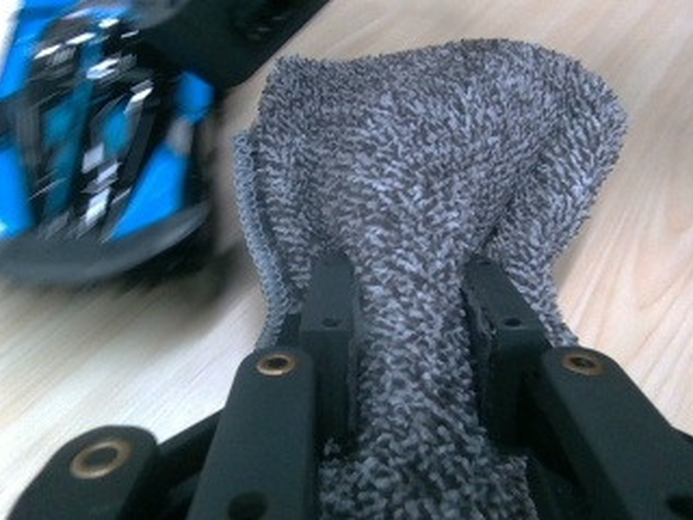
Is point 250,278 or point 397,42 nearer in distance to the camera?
point 250,278

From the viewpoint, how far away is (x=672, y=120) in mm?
221

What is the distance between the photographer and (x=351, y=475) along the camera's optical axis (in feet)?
0.234

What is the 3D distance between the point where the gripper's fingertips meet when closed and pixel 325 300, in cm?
3.7

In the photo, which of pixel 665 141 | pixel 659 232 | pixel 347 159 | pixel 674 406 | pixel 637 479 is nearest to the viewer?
pixel 637 479

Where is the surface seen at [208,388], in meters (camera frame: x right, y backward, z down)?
(-0.038, -0.131, 0.036)

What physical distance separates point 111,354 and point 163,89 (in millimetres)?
78

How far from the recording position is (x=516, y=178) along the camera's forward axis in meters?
0.127

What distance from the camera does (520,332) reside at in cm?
7.0

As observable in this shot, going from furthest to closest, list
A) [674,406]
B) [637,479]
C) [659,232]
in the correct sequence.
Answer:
[659,232] > [674,406] > [637,479]

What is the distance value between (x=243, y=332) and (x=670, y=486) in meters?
0.114

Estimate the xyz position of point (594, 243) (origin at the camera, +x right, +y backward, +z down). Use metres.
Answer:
(0.095, -0.176, -0.006)

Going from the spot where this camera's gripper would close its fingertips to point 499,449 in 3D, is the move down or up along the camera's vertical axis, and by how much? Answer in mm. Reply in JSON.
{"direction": "down", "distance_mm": 23}

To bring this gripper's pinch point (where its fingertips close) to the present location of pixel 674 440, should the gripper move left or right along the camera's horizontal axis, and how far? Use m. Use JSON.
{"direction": "right", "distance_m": 0.024}

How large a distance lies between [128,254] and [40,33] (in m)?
0.087

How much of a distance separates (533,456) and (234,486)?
46 mm

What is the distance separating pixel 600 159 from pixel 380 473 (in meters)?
0.122

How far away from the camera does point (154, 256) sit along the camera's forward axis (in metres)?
0.112

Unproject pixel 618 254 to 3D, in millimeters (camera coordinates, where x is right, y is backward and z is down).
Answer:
(103, -175, -2)

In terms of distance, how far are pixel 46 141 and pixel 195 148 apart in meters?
0.038

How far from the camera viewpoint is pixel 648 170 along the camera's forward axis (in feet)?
0.660

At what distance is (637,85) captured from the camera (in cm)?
23.0

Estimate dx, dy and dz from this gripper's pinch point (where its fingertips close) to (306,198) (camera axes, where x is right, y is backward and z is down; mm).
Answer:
(-22, -1, -22)

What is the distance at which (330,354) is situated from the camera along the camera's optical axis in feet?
0.233

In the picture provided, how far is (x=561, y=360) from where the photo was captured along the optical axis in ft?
0.219

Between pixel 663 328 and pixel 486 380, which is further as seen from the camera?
pixel 663 328

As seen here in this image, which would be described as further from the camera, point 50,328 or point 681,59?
point 681,59
